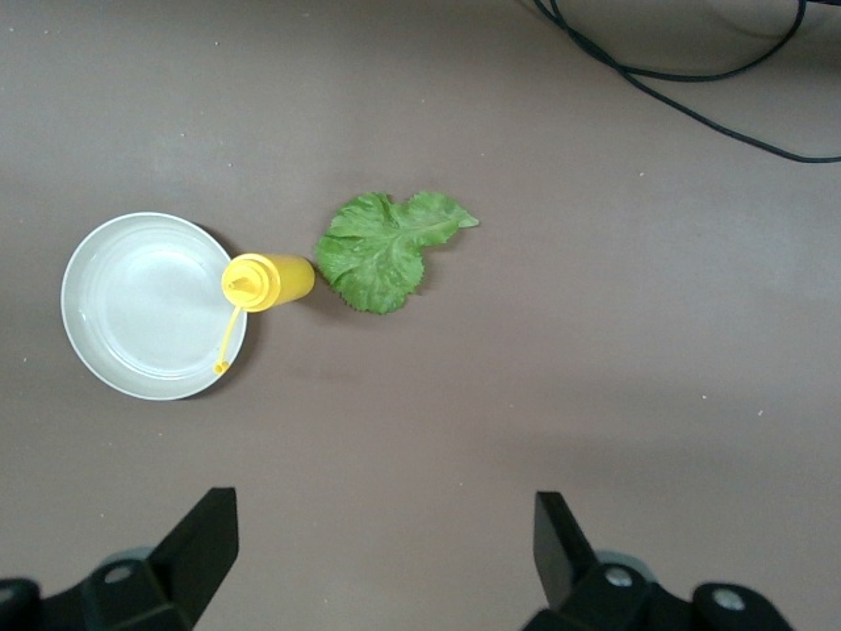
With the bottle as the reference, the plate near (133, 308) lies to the left in the picture.
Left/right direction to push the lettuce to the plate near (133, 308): left.
